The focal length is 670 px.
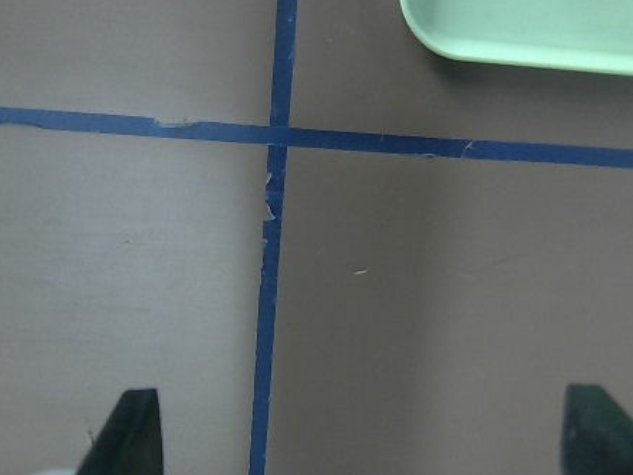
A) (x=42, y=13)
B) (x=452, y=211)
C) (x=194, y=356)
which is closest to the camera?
(x=42, y=13)

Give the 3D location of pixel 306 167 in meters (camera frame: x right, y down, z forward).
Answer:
(-0.005, -0.037, 0.353)

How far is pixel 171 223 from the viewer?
1.180ft

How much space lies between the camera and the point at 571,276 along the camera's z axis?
37.9 centimetres

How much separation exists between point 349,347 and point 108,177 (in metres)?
0.17

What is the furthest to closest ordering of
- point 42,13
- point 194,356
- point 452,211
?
point 194,356
point 452,211
point 42,13

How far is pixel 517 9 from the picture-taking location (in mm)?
328

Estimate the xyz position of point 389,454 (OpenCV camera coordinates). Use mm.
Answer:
(45, 135, 417)

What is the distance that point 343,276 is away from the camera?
375 mm

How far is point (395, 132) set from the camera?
0.35 metres

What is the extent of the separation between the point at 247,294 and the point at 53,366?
121mm

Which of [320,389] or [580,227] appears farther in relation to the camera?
[320,389]

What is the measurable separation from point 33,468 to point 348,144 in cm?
27.6

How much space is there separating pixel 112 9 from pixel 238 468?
27.5 centimetres

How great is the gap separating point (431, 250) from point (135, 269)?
0.16 metres

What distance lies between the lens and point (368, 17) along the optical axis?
0.33m

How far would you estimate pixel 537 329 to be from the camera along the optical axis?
15.34 inches

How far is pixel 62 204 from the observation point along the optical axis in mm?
354

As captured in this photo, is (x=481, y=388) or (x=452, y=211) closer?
(x=452, y=211)

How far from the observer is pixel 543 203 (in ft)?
1.19

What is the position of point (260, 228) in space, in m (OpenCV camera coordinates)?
(-0.030, -0.005, 0.363)

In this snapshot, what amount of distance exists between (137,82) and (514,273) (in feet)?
0.74
